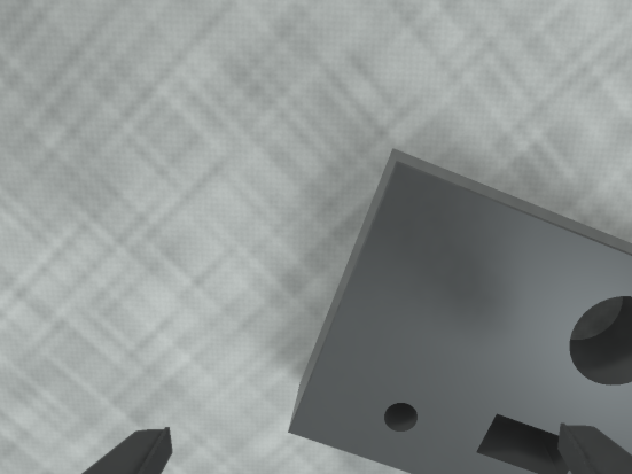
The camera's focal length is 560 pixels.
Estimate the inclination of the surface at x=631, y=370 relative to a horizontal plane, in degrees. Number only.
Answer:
90
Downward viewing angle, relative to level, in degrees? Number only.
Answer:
74
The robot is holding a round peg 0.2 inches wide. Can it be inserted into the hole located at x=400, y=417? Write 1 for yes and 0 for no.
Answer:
1
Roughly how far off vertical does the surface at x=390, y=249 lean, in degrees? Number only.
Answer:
90
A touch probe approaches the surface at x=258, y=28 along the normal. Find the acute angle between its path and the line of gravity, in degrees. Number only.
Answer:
0
